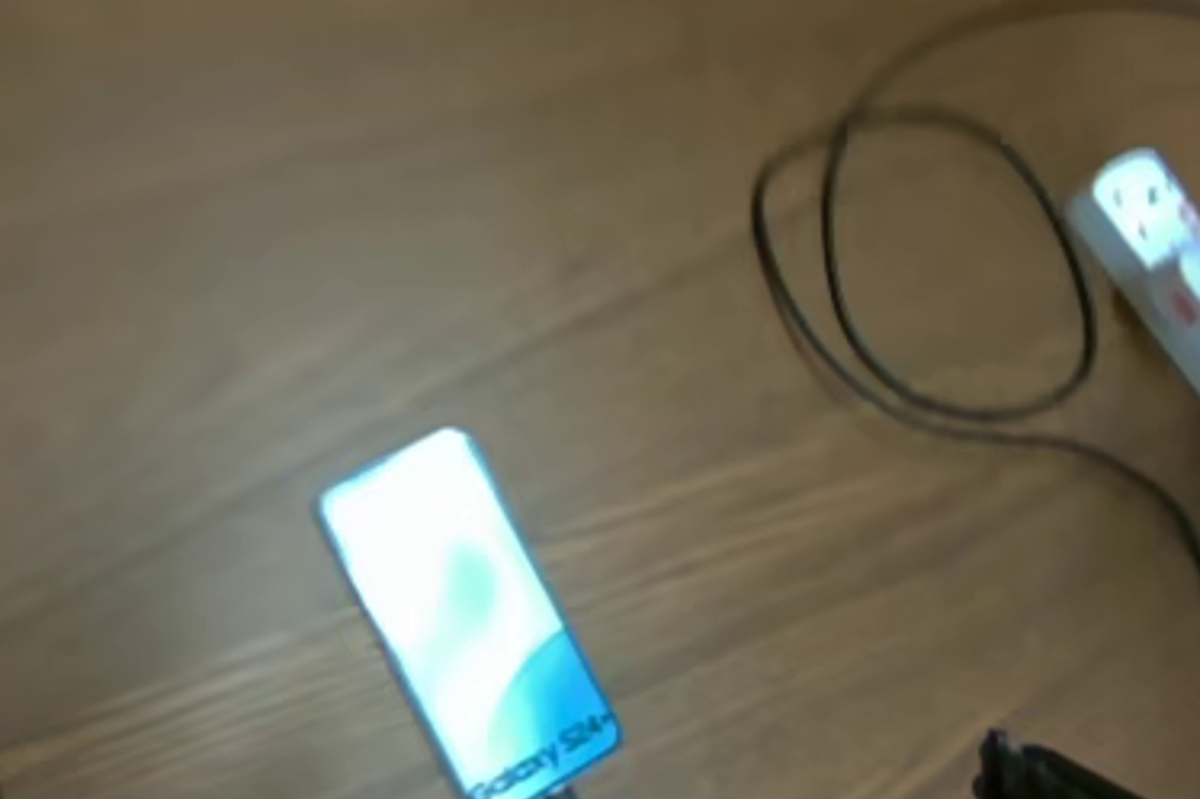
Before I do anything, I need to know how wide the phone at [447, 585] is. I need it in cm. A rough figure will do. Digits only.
8
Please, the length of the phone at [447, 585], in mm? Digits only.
159
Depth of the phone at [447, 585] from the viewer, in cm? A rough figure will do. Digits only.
46
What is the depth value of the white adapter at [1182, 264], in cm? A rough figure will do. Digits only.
56
